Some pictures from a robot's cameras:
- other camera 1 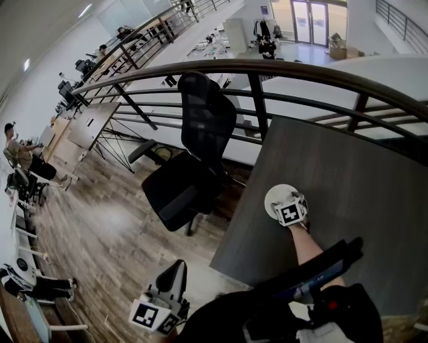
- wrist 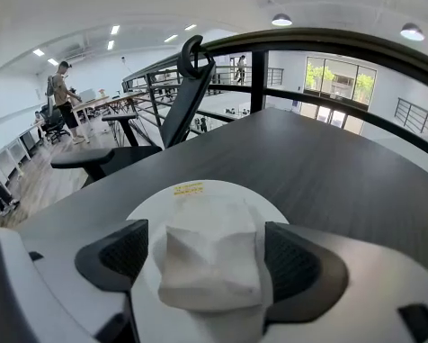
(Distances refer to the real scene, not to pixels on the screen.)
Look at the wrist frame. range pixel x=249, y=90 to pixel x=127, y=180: 60 centimeters
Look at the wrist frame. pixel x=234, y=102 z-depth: 465 centimeters
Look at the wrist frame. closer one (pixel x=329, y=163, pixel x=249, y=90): pixel x=329, y=163
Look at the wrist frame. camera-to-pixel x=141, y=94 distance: 131 centimeters
